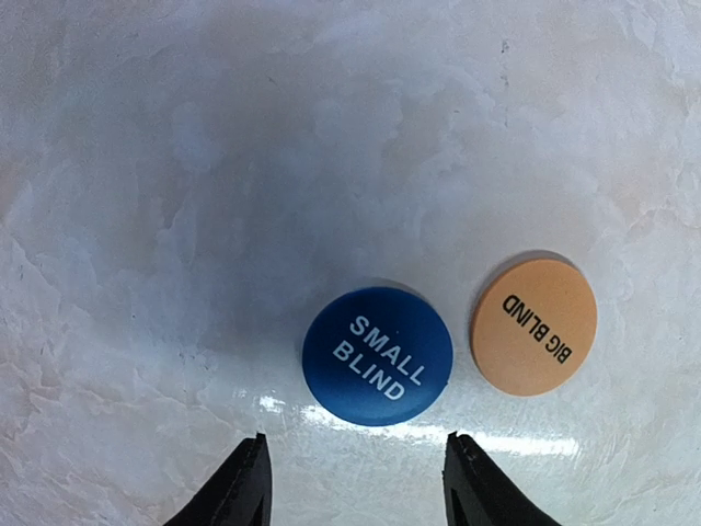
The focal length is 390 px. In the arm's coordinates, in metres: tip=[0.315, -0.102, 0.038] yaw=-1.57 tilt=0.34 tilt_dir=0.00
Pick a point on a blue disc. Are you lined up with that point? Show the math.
Blue disc: pixel (378, 355)
Where the gripper would land: (355, 407)
Offset right in the image ~ 0.007 m
Offset up in the image ~ 0.018 m
Image right, in the arm's axes = (cos(yaw), sin(yaw)) = (cos(-1.57), sin(-1.57)) = (0.001, -1.000)
Image up, in the arm's axes = (-sin(yaw), cos(yaw)) = (1.000, 0.001)
Move = offset right * image right + offset up * image up = 0.007 * (0.001, -1.000) + 0.018 * (1.000, 0.001) = (0.018, -0.007) m
Target = tip + move = (0.315, -0.102) + (0.018, -0.007) = (0.333, -0.109) m
Length of the move = sqrt(0.018**2 + (-0.007)**2) = 0.019 m
Lined up (within 0.02 m)? 0.019 < 0.02, so yes
